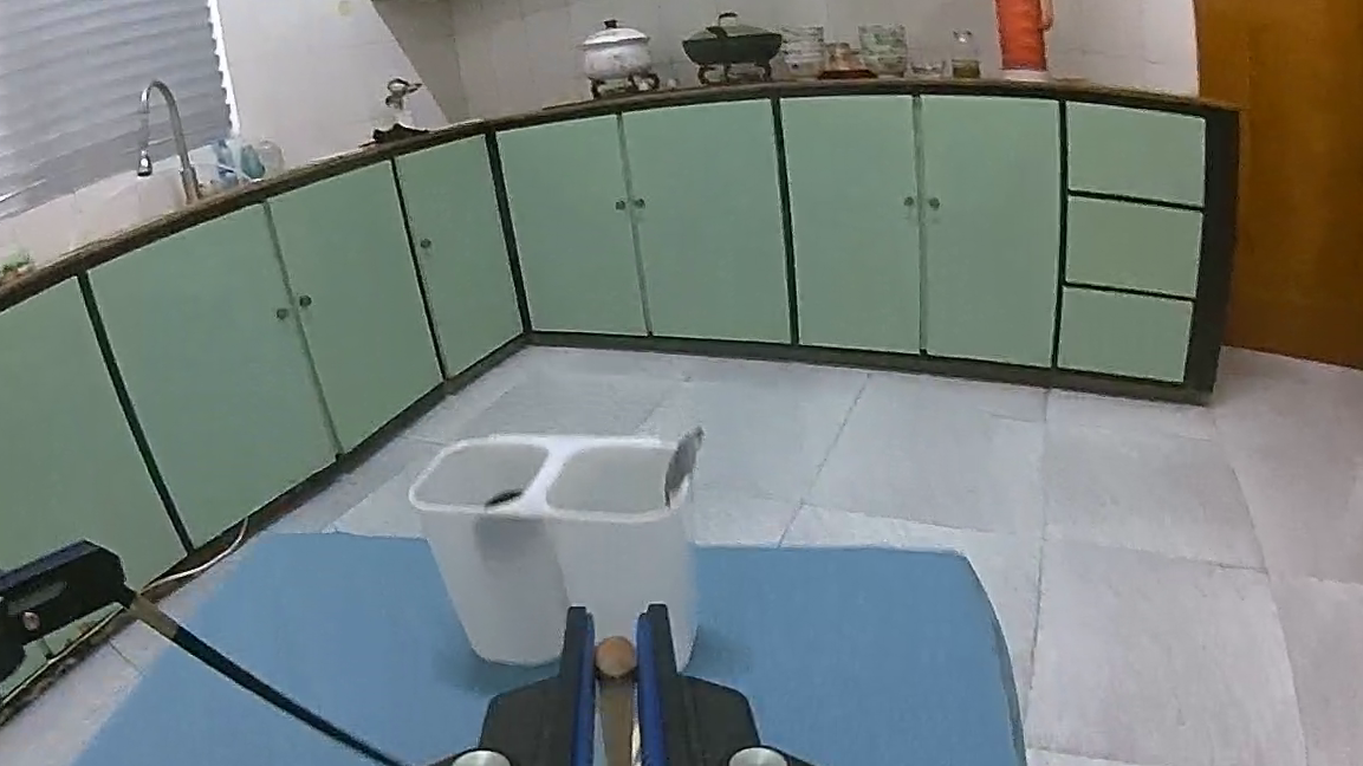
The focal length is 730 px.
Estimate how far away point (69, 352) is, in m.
1.156
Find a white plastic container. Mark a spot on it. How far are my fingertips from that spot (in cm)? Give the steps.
Where the fingertips would meet: at (620, 641), depth ≈ 12.9 cm
White plastic container: at (538, 530), depth ≈ 37.0 cm
Forward = object depth - fingertip depth = 37.0 - 12.9 = 24.1 cm
Right of the fingertips ≈ -4.0 cm
Down from the fingertips ≈ 0.9 cm
Straight-line distance = sqrt(forward^2 + right^2 + down^2) = sqrt(24.1^2 + (-4.0)^2 + 0.9^2) = 24.4 cm
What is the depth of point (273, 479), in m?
1.638
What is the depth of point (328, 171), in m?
1.651
